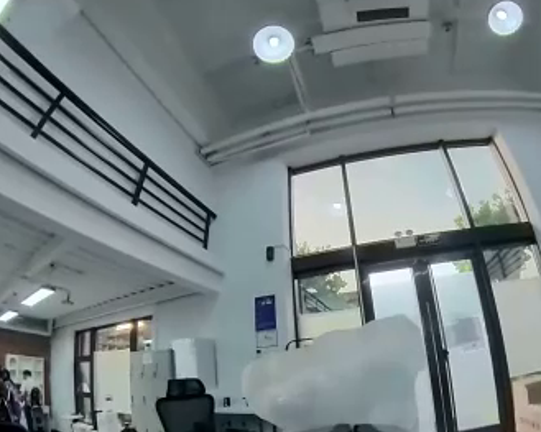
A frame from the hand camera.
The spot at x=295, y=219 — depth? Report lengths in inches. 142.3
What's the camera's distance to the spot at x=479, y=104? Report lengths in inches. 111.4
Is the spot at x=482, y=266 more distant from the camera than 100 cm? Yes.
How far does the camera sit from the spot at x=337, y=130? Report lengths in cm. 370.1
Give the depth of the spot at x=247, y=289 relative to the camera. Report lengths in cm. 307.6
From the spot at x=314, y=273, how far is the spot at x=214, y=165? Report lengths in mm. 2508
